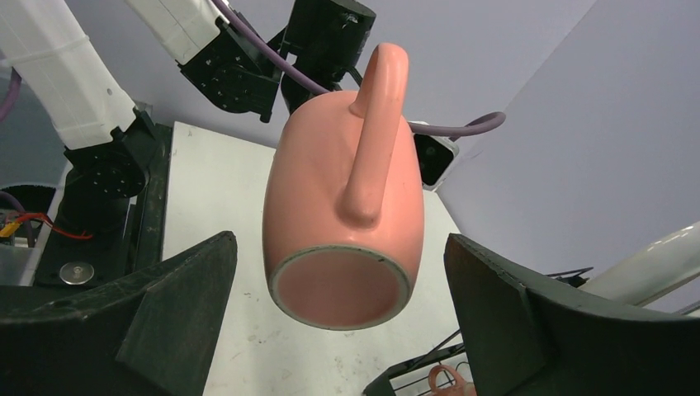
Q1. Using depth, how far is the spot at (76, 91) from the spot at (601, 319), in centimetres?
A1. 40.1 cm

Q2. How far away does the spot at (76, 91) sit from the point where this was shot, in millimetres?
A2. 317 mm

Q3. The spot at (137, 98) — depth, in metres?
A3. 0.635 m

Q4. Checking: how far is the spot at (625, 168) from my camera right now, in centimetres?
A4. 66.0 cm

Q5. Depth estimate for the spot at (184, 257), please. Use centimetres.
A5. 11.1 cm

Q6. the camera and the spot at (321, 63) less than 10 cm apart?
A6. Nope

